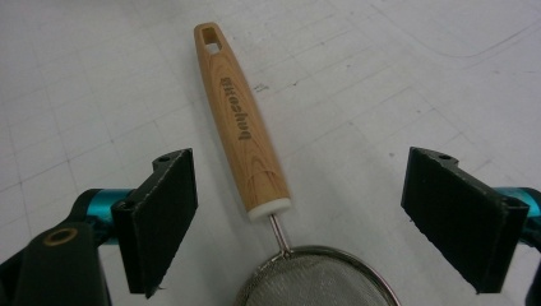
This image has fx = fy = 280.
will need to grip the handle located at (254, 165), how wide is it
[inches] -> ~0.8 in.
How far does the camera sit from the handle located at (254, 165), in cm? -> ~12.4 cm.
